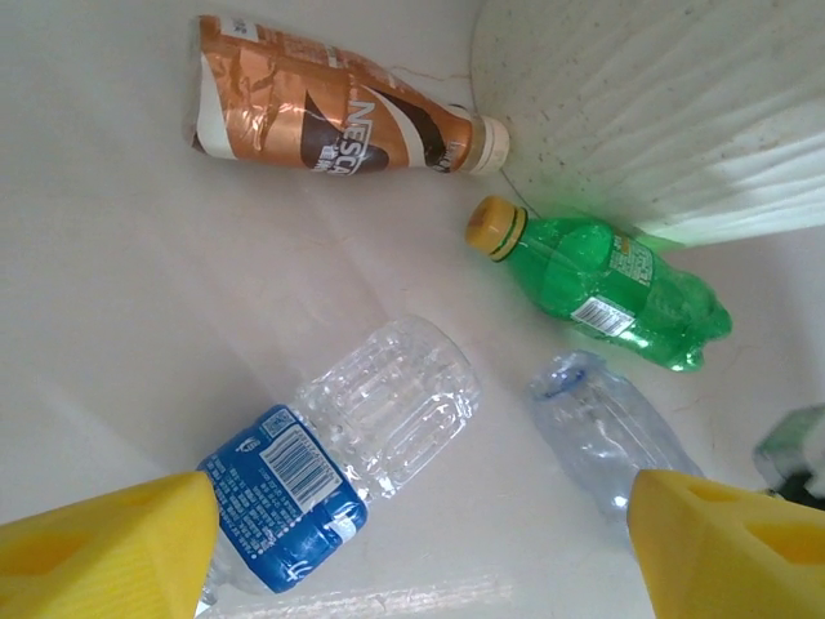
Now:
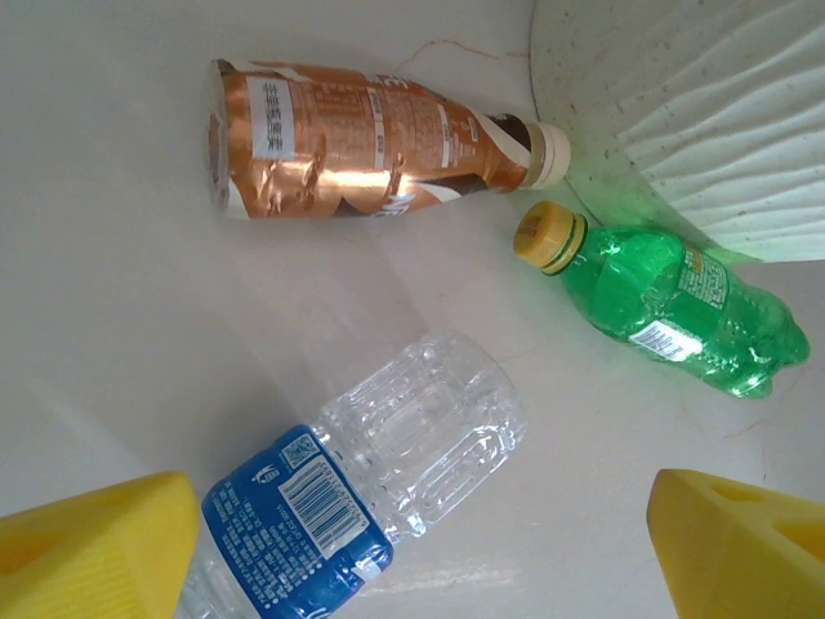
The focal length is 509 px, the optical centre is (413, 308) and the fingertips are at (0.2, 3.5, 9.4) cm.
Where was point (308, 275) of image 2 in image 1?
[281, 275]
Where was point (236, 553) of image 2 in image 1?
[224, 511]
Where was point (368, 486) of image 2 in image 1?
[339, 449]
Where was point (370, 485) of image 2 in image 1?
[341, 448]
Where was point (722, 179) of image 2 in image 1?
[634, 171]
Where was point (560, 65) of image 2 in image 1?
[495, 82]
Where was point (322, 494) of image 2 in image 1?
[299, 457]
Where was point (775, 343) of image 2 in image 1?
[700, 318]
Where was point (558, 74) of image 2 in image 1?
[495, 90]
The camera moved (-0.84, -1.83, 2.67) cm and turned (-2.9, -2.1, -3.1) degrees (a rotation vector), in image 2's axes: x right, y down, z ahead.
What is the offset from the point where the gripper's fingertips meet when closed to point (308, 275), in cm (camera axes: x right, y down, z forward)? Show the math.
Match in image 1: (281, 275)
Lens distortion: small
With the camera's turn undone = (281, 275) rotated by (2.9, 2.1, 3.1) degrees = (303, 243)
Disparity in y = 243 - 275 = -32 px
Pixels from centre = 243 - 308 = -65 px
Depth = (focal length * move down - pixels from centre * move ahead) / disparity = (509 * (-1.83) - (-65) * 2.67) / (-32) = (-931.47 - (-173.55)) / (-32) = -757.92 / (-32) = 23.7 cm
Right of the camera = (x - centre x) * depth / focal length = (308 - 413) * 23.7 / 509 = -4.9 cm
Down from the camera = (y - centre y) * depth / focal length = (275 - 308) * 23.7 / 509 = -1.5 cm
From the fingertips = (right, down, depth) - fingertips = (-4.9, -1.5, 23.7) - (0.2, 3.5, 9.4) = (-5.1, -5.0, 14.3) cm
Would the fingertips close on that exact spot? no
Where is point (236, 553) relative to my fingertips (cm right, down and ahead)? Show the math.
Match in image 1: (224, 511)
Lens distortion: small
With the camera's turn undone = (224, 511) rotated by (2.9, 2.1, 3.1) degrees = (238, 470)
Disparity in y = 470 - 553 = -83 px
Pixels from centre = 470 - 308 = 162 px
Depth = (focal length * move down - pixels from centre * move ahead) / disparity = (509 * (-1.83) - 162 * 2.67) / (-83) = (-931.47 - 432.54) / (-83) = -1364.01 / (-83) = 16.4 cm
Right of the camera = (x - centre x) * depth / focal length = (236 - 413) * 16.4 / 509 = -5.7 cm
Down from the camera = (y - centre y) * depth / focal length = (553 - 308) * 16.4 / 509 = 7.9 cm
From the fingertips = (right, down, depth) - fingertips = (-5.7, 7.9, 16.4) - (0.2, 3.5, 9.4) = (-5.9, 4.4, 7.0) cm
Would the fingertips close on that exact spot? no
